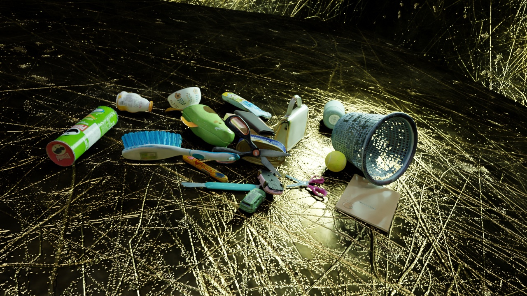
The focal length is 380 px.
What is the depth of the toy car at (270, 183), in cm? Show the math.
Edge pixels: (260, 169), (278, 194)
Actual size across the line of sight ≈ 8.4 cm
Size in the image = sqrt((278 - 260)^2 + (194 - 169)^2) = 31 px
Distance = focal length * actual size / size in the image = 380 * 8.4 / 31 = 103.0 cm
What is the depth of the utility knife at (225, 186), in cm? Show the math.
Edge pixels: (181, 183), (258, 188)
Actual size across the line of sight ≈ 20.1 cm
Size in the image = sqrt((258 - 181)^2 + (188 - 183)^2) = 77 px
Distance = focal length * actual size / size in the image = 380 * 20.1 / 77 = 99.2 cm
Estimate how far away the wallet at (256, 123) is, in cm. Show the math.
Edge pixels: (239, 110), (269, 135)
Actual size across the line of sight ≈ 12.7 cm
Size in the image = sqrt((269 - 239)^2 + (135 - 110)^2) = 39 px
Distance = focal length * actual size / size in the image = 380 * 12.7 / 39 = 123.7 cm
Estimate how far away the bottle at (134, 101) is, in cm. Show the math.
Edge pixels: (116, 99), (152, 106)
Actual size across the line of sight ≈ 12.0 cm
Size in the image = sqrt((152 - 116)^2 + (106 - 99)^2) = 37 px
Distance = focal length * actual size / size in the image = 380 * 12.0 / 37 = 123.2 cm
